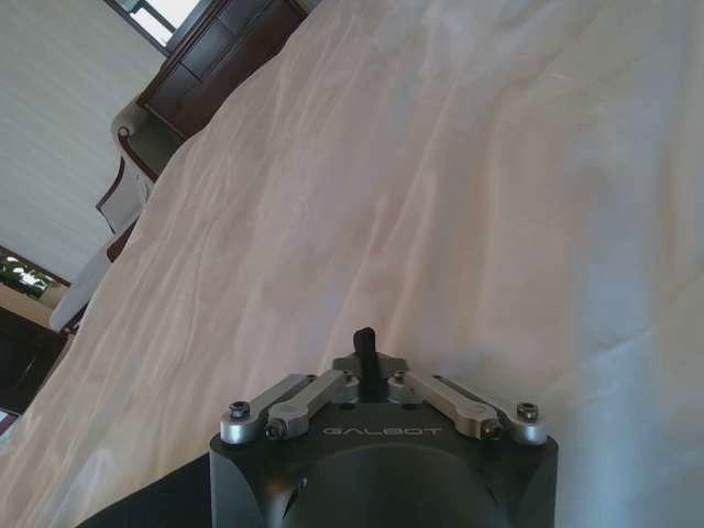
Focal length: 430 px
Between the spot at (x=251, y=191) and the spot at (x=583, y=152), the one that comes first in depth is the spot at (x=583, y=152).
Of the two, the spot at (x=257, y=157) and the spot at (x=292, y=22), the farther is the spot at (x=292, y=22).
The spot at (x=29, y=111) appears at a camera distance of 3.189 m.
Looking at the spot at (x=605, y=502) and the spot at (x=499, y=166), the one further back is the spot at (x=499, y=166).
